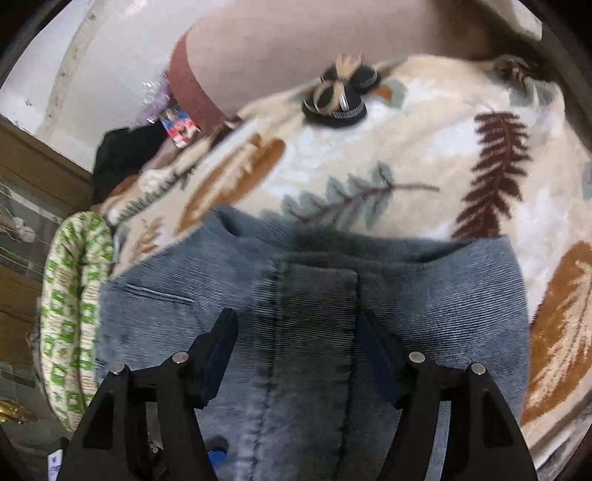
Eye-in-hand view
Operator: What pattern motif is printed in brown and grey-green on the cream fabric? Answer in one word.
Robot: Leaves
Operator: farther from camera: the pants @ column 315, row 303 than the blanket @ column 370, row 155? Reply YES or NO.
Robot: NO.
Operator: Which has the larger depth value, the black cloth @ column 118, row 158 or the spot at pixel column 449, row 251?
Robot: The black cloth @ column 118, row 158.
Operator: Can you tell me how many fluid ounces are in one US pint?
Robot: There are 16 US fluid ounces in one US pint.
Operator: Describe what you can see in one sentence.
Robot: Two black gripper fingers are over a piece of blue-grey denim-like clothing lying on a cream fabric with a leaf print, with a green-and-white printed item off to the left.
Operator: From this vantage point, how far off is the spot at pixel column 243, row 83?
Robot: About 0.272 meters.
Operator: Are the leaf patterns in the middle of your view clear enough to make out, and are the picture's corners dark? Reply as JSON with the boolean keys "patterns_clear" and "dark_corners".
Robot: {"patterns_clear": true, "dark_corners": true}
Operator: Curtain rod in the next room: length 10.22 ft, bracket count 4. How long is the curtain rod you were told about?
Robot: 10.22 ft
